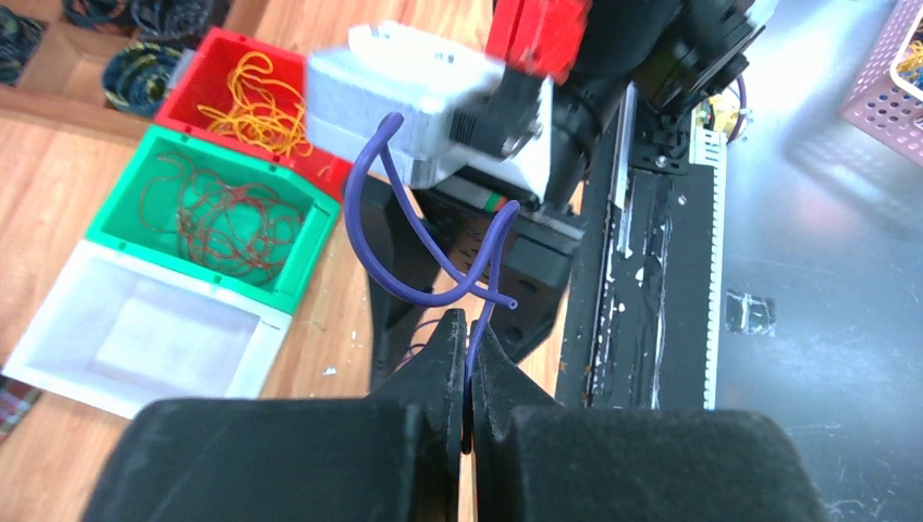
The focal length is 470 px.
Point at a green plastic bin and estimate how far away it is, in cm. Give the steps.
Location: (120, 233)
Edges: (192, 277), (238, 153)
Size in the image = sqrt((238 - 192)^2 + (277 - 153)^2) = 132 px
Actual size ≈ 12.0 cm
Distance from the camera = focal length * actual size / size in the image = 470 * 12.0 / 132 = 42.7 cm
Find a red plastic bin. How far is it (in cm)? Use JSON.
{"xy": [200, 89], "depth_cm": 46.7}
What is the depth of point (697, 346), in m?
0.498
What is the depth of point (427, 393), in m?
0.084
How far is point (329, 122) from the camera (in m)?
0.131
